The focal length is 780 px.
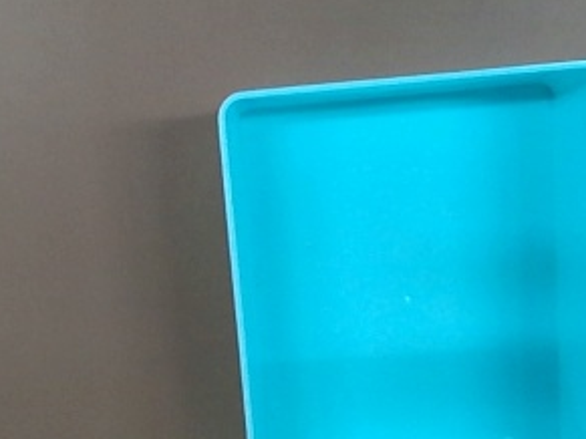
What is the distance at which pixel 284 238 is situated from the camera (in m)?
0.565

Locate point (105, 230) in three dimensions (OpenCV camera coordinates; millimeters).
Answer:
(-136, 8, 554)

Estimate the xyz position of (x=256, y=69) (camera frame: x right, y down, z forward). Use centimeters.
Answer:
(-2.6, -10.5, 54.3)

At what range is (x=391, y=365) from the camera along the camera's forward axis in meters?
0.587

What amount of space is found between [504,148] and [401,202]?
8.1 centimetres

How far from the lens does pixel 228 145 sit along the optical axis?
469 mm

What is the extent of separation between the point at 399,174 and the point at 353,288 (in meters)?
0.089

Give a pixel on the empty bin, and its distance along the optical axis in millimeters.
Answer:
[429,315], 583 millimeters

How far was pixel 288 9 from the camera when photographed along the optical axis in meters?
0.538

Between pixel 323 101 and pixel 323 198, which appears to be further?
pixel 323 198

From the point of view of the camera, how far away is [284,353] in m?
0.580

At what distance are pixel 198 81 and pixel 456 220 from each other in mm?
208

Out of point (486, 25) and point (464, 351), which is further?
point (464, 351)

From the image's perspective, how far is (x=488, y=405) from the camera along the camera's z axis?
0.597m

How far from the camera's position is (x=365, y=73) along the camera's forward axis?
0.550 metres

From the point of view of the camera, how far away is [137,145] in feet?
1.790

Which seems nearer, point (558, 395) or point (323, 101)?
point (323, 101)

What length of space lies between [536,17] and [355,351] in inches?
10.52
